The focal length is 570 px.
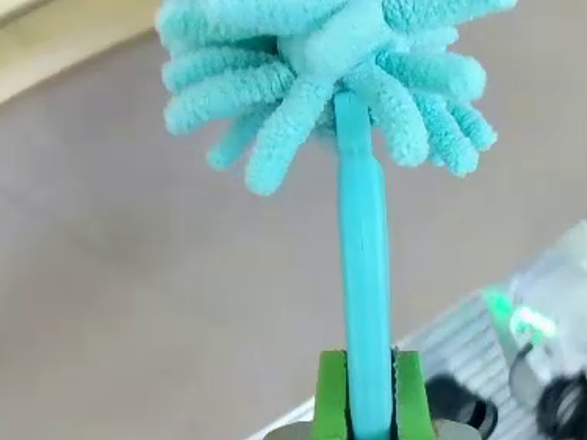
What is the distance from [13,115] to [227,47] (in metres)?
0.392

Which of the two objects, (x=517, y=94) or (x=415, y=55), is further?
(x=517, y=94)

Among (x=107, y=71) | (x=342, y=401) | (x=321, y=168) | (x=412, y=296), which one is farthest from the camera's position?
(x=412, y=296)

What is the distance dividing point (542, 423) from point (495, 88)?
636 mm

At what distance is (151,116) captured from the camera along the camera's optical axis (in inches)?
18.91

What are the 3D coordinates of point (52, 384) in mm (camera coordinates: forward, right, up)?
(484, -227, -151)

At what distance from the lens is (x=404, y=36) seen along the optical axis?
119 mm

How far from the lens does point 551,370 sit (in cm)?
83.8

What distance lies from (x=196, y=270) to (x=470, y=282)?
1.017ft

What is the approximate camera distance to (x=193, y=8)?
11.8cm

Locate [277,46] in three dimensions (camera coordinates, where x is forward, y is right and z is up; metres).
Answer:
(0.121, -0.004, 0.038)

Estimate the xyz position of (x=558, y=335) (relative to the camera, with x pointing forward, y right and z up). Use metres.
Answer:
(0.754, 0.384, -0.169)

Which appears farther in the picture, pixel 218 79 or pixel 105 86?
pixel 105 86

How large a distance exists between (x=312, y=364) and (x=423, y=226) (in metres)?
0.185

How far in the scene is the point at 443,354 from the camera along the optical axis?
31.31 inches

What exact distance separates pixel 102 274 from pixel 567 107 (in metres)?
0.558

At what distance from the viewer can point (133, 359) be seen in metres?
0.508

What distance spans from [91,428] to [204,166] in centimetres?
27.4

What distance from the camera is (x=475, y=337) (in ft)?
2.649

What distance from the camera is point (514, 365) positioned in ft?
2.710

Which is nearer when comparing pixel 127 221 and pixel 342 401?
pixel 342 401

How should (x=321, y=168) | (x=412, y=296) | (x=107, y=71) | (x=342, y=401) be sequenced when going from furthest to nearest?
(x=412, y=296), (x=321, y=168), (x=107, y=71), (x=342, y=401)

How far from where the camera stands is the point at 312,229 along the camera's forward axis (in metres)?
0.548
